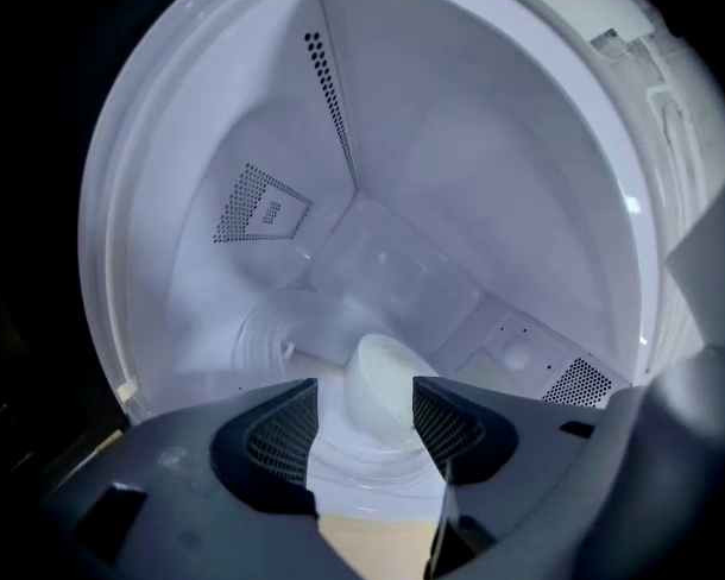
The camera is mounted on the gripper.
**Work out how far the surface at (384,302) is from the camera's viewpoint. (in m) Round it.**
0.32 meters

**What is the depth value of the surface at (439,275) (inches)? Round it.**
12 inches

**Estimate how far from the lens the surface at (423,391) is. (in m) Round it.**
0.08 meters

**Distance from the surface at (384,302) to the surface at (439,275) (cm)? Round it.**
11 centimeters

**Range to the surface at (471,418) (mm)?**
51 millimeters

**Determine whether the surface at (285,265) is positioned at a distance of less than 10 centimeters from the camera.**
no

